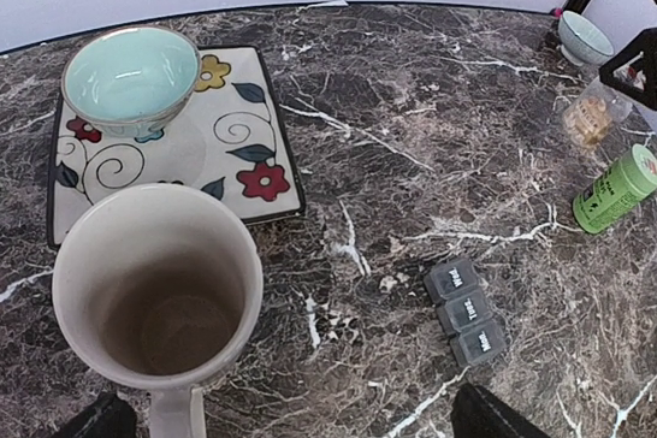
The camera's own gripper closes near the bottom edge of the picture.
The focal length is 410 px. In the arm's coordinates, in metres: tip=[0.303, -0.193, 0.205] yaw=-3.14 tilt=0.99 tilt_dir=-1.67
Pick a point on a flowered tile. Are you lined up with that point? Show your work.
Flowered tile: at (225, 148)
Spot straight below the gripper: (253, 425)
Gap right in the image ≈ -0.032 m
Gap up in the image ≈ 0.226 m
Image right, in the arm's axes = (cos(yaw), sin(yaw)) = (cos(-3.14), sin(-3.14)) = (-1.000, -0.002)
Image up, in the arm's axes = (-sin(yaw), cos(yaw)) = (0.002, -1.000)
Move = gap right × image right + gap up × image up = -0.032 × (-1.000, -0.002) + 0.226 × (0.002, -1.000) = (0.032, -0.226) m
New position = tip + move = (0.303, -0.193) + (0.032, -0.226) = (0.335, -0.419) m
Length of the move = √(0.032² + (-0.226)²) = 0.228 m
Lined up (within 0.02 m)? 0.228 ≥ 0.02, so no
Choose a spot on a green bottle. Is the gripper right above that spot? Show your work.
Green bottle: at (634, 176)
Spot straight below the gripper: (253, 425)
Gap right in the image ≈ 0.350 m
Gap up in the image ≈ 0.171 m
Image right, in the arm's axes = (cos(yaw), sin(yaw)) = (cos(-3.14), sin(-3.14)) = (-1.000, -0.002)
Image up, in the arm's axes = (-sin(yaw), cos(yaw)) = (0.002, -1.000)
Move = gap right × image right + gap up × image up = 0.350 × (-1.000, -0.002) + 0.171 × (0.002, -1.000) = (-0.350, -0.172) m
New position = tip + move = (0.303, -0.193) + (-0.350, -0.172) = (-0.047, -0.365) m
Length of the move = √((-0.350)² + (-0.172)²) = 0.390 m
Lined up (within 0.02 m)? 0.390 ≥ 0.02, so no
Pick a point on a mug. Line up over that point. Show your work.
Mug: at (158, 282)
Spot straight below the gripper: (253, 425)
Gap right in the image ≈ -0.067 m
Gap up in the image ≈ 0.088 m
Image right, in the arm's axes = (cos(yaw), sin(yaw)) = (cos(-3.14), sin(-3.14)) = (-1.000, -0.002)
Image up, in the arm's axes = (-sin(yaw), cos(yaw)) = (0.002, -1.000)
Move = gap right × image right + gap up × image up = -0.067 × (-1.000, -0.002) + 0.088 × (0.002, -1.000) = (0.067, -0.088) m
New position = tip + move = (0.303, -0.193) + (0.067, -0.088) = (0.370, -0.281) m
Length of the move = √(0.067² + (-0.088)²) = 0.111 m
Lined up before moving (within 0.02 m)? 0.111 ≥ 0.02, so no
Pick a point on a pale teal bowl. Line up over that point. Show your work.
Pale teal bowl: at (129, 82)
Spot straight below the gripper: (253, 425)
Gap right in the image ≈ -0.125 m
Gap up in the image ≈ 0.271 m
Image right, in the arm's axes = (cos(yaw), sin(yaw)) = (cos(-3.14), sin(-3.14)) = (-1.000, -0.002)
Image up, in the arm's axes = (-sin(yaw), cos(yaw)) = (0.002, -1.000)
Move = gap right × image right + gap up × image up = -0.125 × (-1.000, -0.002) + 0.271 × (0.002, -1.000) = (0.126, -0.271) m
New position = tip + move = (0.303, -0.193) + (0.126, -0.271) = (0.429, -0.464) m
Length of the move = √(0.126² + (-0.271)²) = 0.299 m
Lined up before moving (within 0.02 m)? 0.299 ≥ 0.02, so no
